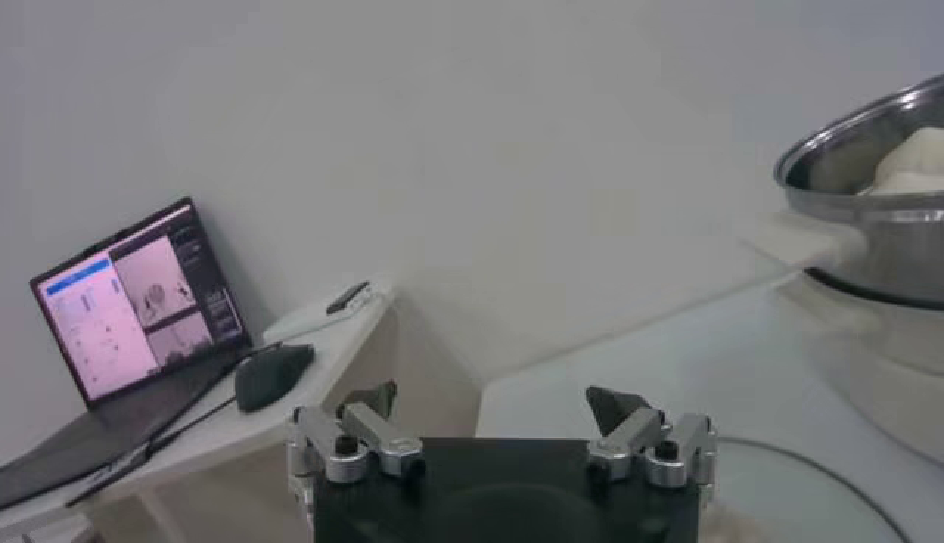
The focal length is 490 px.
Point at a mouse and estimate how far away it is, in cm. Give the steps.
Position in the image: (270, 372)
Edges: (235, 393), (313, 354)
Span in pixels = √((313 - 235)² + (393 - 354)²) = 87 px
Actual span ≈ 8.8 cm
Depth = focal length × actual span / span in pixels = 490 × 8.8 / 87 = 49.6 cm
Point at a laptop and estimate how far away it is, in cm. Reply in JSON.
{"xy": [136, 300], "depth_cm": 77.2}
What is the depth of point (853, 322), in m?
0.333
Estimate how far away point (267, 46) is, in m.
0.659
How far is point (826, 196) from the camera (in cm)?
32.0
